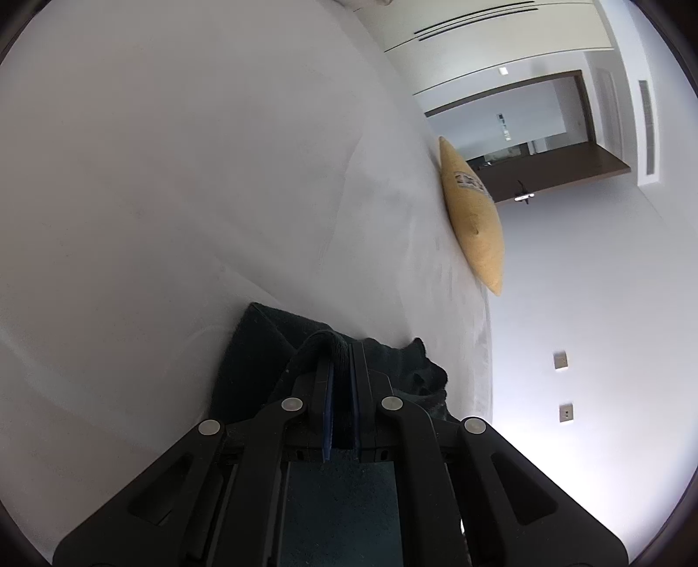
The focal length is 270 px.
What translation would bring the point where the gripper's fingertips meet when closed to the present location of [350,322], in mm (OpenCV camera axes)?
(9, -3, 96)

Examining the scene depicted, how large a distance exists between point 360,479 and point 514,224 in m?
2.37

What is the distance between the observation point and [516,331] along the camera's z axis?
1.54 metres

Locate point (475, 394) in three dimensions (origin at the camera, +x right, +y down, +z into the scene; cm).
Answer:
(33.4, 27.2, 57.0)

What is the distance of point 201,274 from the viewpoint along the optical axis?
0.13 metres

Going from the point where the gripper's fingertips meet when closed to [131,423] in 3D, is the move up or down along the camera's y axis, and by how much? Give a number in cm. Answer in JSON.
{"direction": "down", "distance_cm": 2.5}

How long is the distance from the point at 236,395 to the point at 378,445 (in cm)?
8.8

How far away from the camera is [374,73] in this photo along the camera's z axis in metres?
0.52

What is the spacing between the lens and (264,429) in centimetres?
6.4

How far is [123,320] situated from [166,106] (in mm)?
129

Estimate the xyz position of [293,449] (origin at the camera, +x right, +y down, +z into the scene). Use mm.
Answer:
(-13, 46, 64)

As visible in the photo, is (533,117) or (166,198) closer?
(166,198)

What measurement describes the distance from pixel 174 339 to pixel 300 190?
0.489ft

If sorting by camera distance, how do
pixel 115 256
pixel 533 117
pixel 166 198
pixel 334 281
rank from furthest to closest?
pixel 533 117
pixel 334 281
pixel 166 198
pixel 115 256

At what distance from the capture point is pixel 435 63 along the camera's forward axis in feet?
4.33

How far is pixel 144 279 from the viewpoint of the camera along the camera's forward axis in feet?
0.33

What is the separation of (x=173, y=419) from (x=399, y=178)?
0.45 metres

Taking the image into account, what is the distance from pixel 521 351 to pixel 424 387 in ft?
5.27

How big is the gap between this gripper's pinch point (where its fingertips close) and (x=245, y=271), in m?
0.07

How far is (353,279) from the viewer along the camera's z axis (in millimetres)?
242

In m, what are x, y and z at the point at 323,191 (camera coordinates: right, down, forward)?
(-0.016, -0.084, 0.231)

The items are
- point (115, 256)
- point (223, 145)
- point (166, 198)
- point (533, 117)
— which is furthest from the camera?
point (533, 117)

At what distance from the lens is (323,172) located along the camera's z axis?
23.8cm

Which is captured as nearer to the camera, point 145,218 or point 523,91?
point 145,218

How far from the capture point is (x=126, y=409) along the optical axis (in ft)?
0.26

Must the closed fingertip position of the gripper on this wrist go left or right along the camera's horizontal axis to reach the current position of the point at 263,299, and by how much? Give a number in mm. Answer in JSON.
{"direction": "left", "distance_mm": 46}

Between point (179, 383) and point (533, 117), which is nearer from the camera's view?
point (179, 383)
